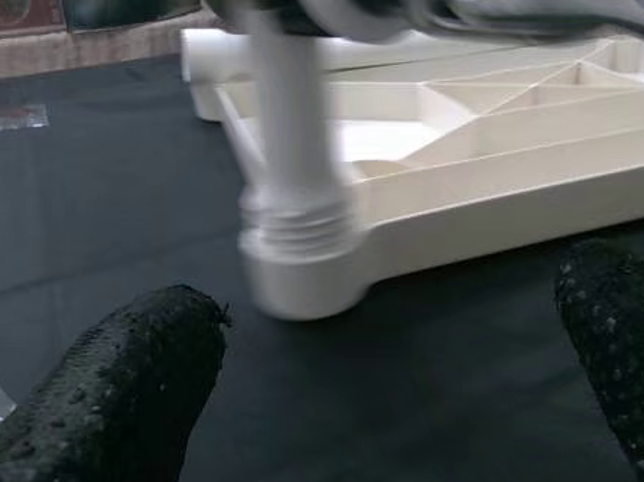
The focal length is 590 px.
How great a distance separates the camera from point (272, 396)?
242 mm

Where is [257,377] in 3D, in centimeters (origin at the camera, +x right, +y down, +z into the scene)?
(-2.8, 5.9, 25.2)

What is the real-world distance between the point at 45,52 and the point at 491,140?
0.959m

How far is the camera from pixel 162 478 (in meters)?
0.076

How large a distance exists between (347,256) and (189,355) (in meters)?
0.171

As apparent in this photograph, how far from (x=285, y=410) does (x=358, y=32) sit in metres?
0.146

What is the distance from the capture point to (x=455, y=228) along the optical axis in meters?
0.280

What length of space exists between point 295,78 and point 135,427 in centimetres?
14.9

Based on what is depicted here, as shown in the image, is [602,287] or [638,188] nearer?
[602,287]

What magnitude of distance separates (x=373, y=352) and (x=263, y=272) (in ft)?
0.199

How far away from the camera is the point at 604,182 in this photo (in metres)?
0.283

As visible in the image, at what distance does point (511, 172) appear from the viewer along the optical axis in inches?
11.54

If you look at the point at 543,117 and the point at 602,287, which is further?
the point at 543,117

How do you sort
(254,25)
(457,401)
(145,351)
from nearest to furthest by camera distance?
(145,351)
(254,25)
(457,401)

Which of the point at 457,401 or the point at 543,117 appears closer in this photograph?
the point at 457,401

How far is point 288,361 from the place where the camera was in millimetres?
259

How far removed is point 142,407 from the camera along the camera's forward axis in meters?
0.071

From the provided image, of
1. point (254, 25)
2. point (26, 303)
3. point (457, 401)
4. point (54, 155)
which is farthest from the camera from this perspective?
point (54, 155)

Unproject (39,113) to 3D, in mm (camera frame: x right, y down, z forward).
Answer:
(-284, -129, 606)

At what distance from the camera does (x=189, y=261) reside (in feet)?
1.112

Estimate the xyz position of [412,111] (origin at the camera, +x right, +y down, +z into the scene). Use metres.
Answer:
(0.071, -0.101, 0.455)

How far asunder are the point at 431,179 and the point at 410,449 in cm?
13.1

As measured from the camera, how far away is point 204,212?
15.43 inches
